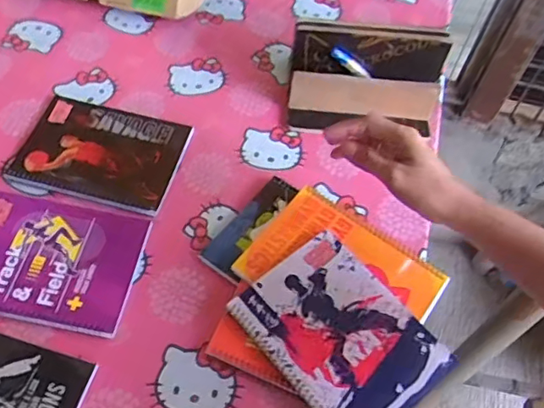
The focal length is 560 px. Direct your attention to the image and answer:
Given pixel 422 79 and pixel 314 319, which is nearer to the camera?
pixel 314 319

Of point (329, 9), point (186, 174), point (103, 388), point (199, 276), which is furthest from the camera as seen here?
point (329, 9)

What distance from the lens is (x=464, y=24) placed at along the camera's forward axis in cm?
132.9

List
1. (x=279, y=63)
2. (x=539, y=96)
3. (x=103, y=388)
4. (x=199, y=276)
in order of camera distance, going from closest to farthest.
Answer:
(x=103, y=388)
(x=199, y=276)
(x=279, y=63)
(x=539, y=96)

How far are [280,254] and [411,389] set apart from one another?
19.8cm

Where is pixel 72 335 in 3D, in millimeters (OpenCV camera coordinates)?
(-208, 137, 577)

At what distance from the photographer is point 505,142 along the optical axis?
4.976 ft

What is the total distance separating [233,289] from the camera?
62.9 centimetres

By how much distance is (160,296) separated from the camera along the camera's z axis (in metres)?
0.62

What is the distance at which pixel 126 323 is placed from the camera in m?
0.59

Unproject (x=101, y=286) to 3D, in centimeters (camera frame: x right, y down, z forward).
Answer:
(-18.8, 9.1, 61.5)

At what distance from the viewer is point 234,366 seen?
1.911ft

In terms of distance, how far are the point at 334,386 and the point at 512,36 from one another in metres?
1.07

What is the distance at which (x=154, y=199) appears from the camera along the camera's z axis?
27.01 inches

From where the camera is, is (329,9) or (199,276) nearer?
(199,276)

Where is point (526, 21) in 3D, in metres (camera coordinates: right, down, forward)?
(0.566, -0.406, 1.288)

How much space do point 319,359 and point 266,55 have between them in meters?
0.50

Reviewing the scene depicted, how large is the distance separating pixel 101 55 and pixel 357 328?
53.6cm

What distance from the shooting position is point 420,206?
1.786 ft

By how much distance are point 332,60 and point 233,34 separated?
0.713 ft

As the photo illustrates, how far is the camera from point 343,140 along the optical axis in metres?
0.56

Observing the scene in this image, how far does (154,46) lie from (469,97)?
3.001 feet

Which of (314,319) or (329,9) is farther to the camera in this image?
(329,9)
